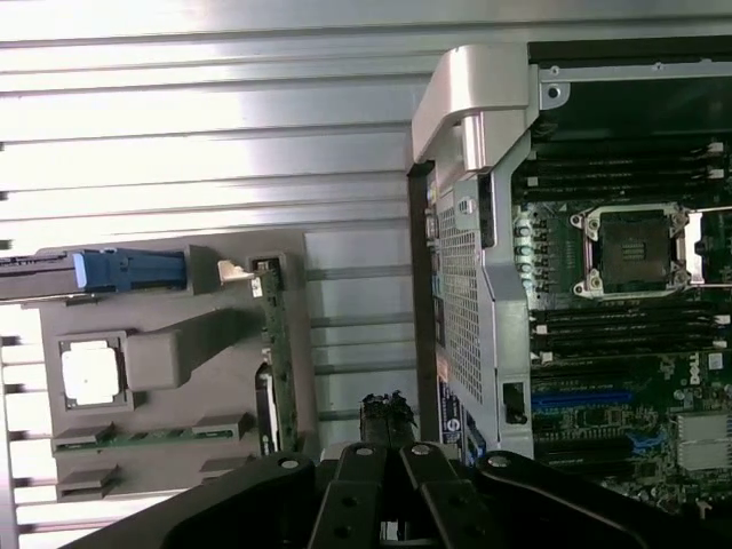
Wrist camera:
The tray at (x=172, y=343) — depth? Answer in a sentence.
The tray at (x=172, y=343) appears at a camera distance of 9 inches.

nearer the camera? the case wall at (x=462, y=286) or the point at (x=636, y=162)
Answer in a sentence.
In the depth comparison of the case wall at (x=462, y=286) and the point at (x=636, y=162), the closer one is the case wall at (x=462, y=286).

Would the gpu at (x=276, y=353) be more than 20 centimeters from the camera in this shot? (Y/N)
Y.

